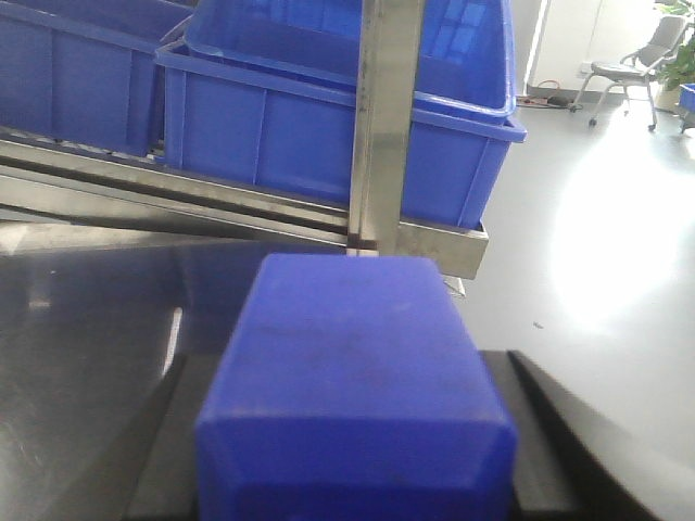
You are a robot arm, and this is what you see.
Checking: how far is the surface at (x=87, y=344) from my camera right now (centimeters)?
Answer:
48.5 cm
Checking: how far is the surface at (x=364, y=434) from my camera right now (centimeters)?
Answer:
7.1 cm
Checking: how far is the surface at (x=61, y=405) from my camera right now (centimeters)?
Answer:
41.9 cm
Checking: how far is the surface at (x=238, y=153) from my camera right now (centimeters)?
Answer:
71.9 cm
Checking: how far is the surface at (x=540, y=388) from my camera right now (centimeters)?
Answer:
9.3 cm
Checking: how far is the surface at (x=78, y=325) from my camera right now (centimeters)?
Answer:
50.9 cm
